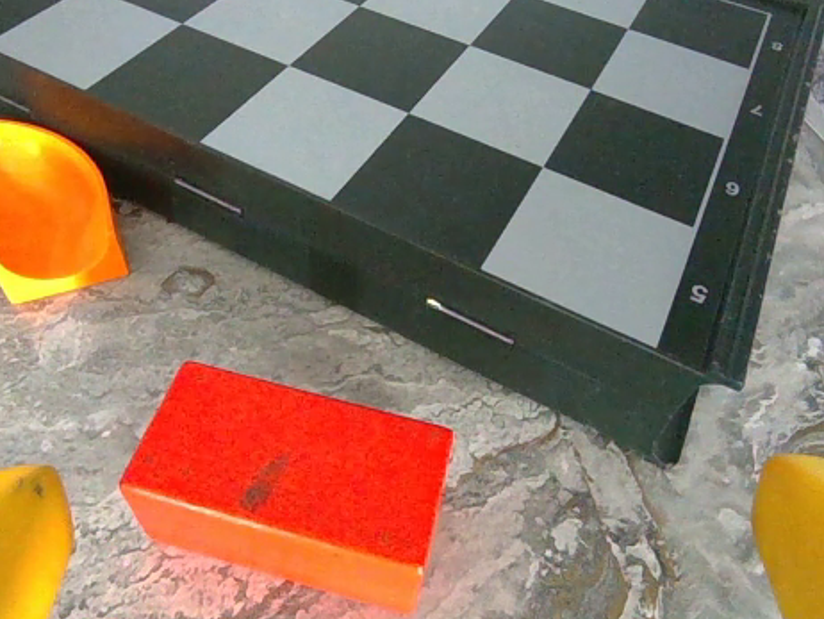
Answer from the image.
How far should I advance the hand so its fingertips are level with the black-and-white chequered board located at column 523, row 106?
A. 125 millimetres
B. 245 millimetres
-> A
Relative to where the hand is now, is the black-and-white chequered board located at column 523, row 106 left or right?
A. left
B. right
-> B
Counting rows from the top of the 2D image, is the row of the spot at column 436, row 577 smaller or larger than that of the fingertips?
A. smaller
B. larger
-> B
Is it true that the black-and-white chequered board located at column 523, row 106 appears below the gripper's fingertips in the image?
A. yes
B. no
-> B
